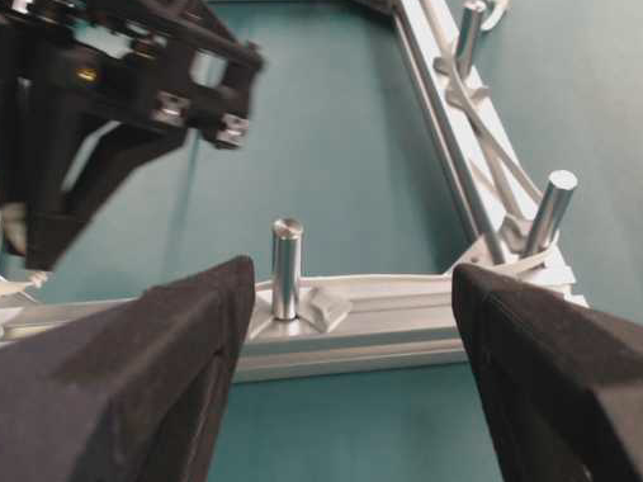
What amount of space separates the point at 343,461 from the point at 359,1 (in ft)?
1.238

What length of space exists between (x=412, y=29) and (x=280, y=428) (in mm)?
306

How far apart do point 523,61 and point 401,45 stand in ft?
0.286

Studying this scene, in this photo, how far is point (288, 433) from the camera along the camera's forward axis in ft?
1.146

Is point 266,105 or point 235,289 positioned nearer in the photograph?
point 235,289

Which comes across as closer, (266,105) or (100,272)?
(100,272)

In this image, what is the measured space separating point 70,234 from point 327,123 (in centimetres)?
22.9

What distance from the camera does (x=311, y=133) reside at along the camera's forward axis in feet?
1.632

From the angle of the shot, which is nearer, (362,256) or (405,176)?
(362,256)

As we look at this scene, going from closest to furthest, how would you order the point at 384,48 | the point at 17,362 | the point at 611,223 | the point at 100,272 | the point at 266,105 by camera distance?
the point at 17,362, the point at 100,272, the point at 611,223, the point at 266,105, the point at 384,48

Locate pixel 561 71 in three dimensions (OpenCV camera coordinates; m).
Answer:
(0.168, -0.118, 0.562)

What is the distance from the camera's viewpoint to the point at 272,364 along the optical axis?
36.1 cm

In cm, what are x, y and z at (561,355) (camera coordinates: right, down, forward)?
(3.0, 1.5, 10.2)

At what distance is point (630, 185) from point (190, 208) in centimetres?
26.0

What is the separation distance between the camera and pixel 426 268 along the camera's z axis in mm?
424

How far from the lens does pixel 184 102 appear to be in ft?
0.987

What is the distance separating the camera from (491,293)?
0.438 ft

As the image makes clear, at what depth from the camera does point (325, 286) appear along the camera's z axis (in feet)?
1.197

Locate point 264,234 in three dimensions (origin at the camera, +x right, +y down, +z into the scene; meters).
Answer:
(-0.031, -0.004, 0.434)

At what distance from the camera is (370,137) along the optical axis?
19.59 inches

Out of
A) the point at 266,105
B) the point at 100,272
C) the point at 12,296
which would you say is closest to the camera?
the point at 12,296

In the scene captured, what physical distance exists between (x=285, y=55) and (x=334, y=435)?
29.8 cm

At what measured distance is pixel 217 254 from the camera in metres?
0.422
